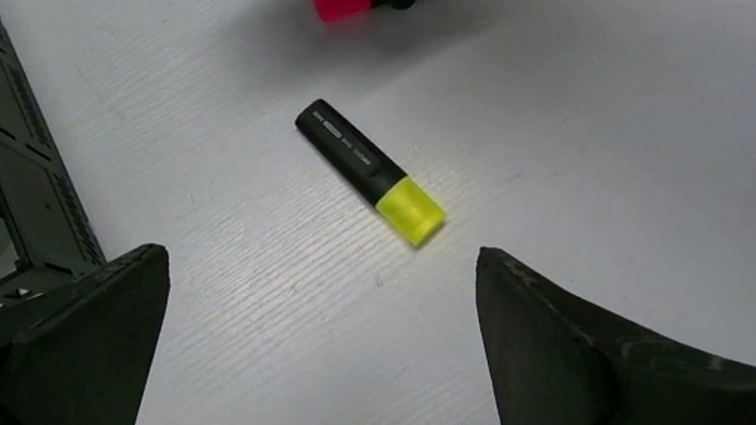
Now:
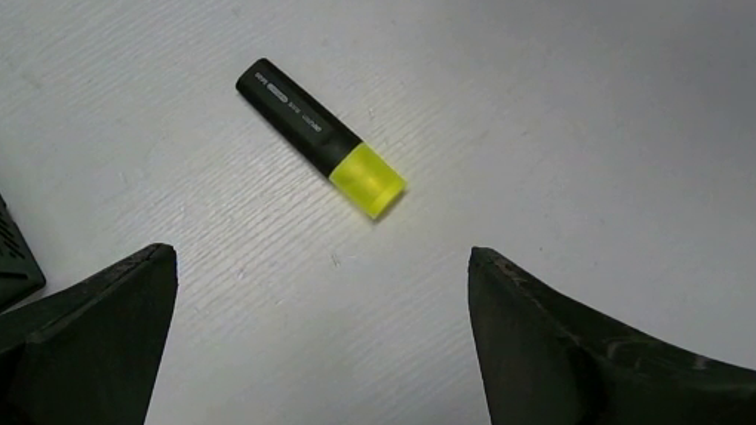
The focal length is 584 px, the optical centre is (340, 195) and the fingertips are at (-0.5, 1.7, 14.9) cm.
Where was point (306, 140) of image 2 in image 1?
[356, 172]
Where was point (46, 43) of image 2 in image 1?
[132, 81]
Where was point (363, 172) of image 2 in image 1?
[407, 202]
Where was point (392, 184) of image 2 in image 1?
[432, 214]
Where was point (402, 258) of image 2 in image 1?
[440, 283]
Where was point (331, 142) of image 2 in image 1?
[378, 175]
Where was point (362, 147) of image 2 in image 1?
[406, 180]
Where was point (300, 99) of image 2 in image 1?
[352, 136]
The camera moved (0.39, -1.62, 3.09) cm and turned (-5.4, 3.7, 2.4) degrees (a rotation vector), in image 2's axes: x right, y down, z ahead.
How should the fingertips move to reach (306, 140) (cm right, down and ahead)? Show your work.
Same point in image 1: (356, 172)
Lens distortion: small
Corrected for the turn = (356, 172) rotated by (5.4, -3.7, -2.4) degrees = (316, 117)
Disparity in y = 117 - 140 = -23 px
Pixels from centre = 117 - 195 = -78 px
Depth = (focal length * move down - pixels from centre * move ahead) / disparity = (584 * (-1.62) - (-78) * 3.09) / (-23) = (-946.08 - (-241.02)) / (-23) = -705.06 / (-23) = 30.7 cm
Right of the camera = (x - centre x) * depth / focal length = (306 - 340) * 30.7 / 584 = -1.8 cm
Down from the camera = (y - centre y) * depth / focal length = (140 - 195) * 30.7 / 584 = -2.9 cm
From the fingertips = (right, down, depth) - fingertips = (-1.8, -2.9, 30.7) - (-0.5, 1.7, 14.9) = (-1.3, -4.6, 15.8) cm
Would closing now pinch that exact spot? no
